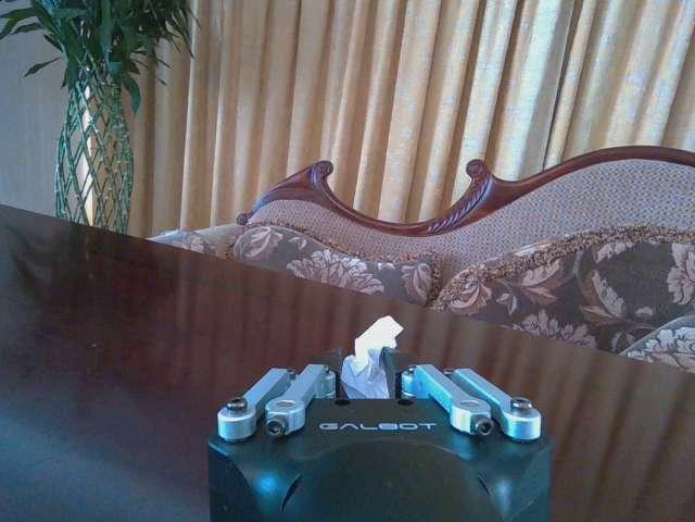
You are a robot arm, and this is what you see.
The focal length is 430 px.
- Report the depth difference of the surface at (361, 49) with respect to the surface at (555, 44). Answer in metres.
- 0.29 metres
- Compute the depth of the surface at (181, 73) in camera coordinates. Answer in metres.
- 2.32 metres
- I wonder if the surface at (547, 299) is further away from the camera than the surface at (43, 154). Return a boolean.
- False
